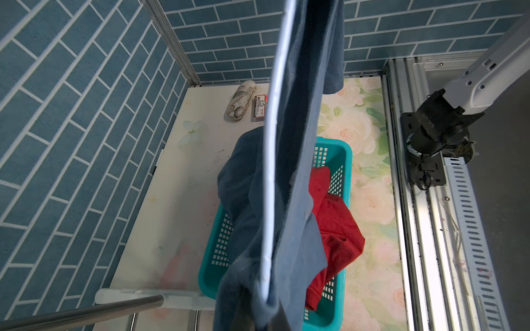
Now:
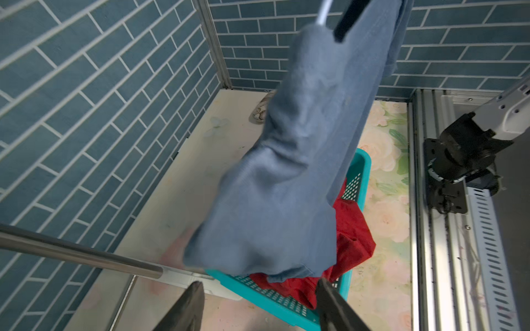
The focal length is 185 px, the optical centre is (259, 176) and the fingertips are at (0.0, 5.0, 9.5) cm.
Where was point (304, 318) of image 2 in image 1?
[306, 322]
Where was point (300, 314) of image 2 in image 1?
[303, 320]
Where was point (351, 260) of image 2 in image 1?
[343, 259]
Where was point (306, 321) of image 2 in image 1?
[307, 325]
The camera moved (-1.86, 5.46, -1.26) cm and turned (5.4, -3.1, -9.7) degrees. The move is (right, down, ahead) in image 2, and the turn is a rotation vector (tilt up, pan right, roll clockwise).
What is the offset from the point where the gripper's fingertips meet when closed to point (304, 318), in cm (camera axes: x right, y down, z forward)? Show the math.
Same point in image 1: (306, 322)
Lens distortion: small
Without the rotation = (306, 322) rotated by (-5.4, 3.1, 9.7) degrees = (292, 362)
Disparity in y = 362 - 318 = 44 px
Pixels from centre = 362 - 176 = 186 px
Depth = (focal length * move down - pixels from centre * move ahead) / disparity = (185 * 5.46 - 186 * (-1.26)) / 44 = (1010.1 - (-234.36)) / 44 = 1244.46 / 44 = 28.3 cm
Right of the camera: about 7.0 cm
Down from the camera: about 20.1 cm
From the fingertips = (right, down, depth) - fingertips = (7.0, 20.1, 28.3) - (0.0, 5.0, 9.5) = (7.0, 15.1, 18.8) cm
Would the fingertips close on that exact spot? no
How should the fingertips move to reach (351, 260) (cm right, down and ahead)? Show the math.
Same point in image 1: (343, 259)
Lens distortion: small
Without the rotation = (343, 259) rotated by (-5.4, 3.1, 9.7) degrees = (342, 299)
Disparity in y = 299 - 260 = 39 px
Pixels from centre = 299 - 176 = 123 px
Depth = (focal length * move down - pixels from centre * move ahead) / disparity = (185 * 5.46 - 123 * (-1.26)) / 39 = (1010.1 - (-154.98)) / 39 = 1165.08 / 39 = 29.9 cm
Right of the camera: about 14.9 cm
Down from the camera: about 12.6 cm
From the fingertips = (right, down, depth) - fingertips = (14.9, 12.6, 29.9) - (0.0, 5.0, 9.5) = (14.9, 7.6, 20.4) cm
Would the fingertips close on that exact spot? no
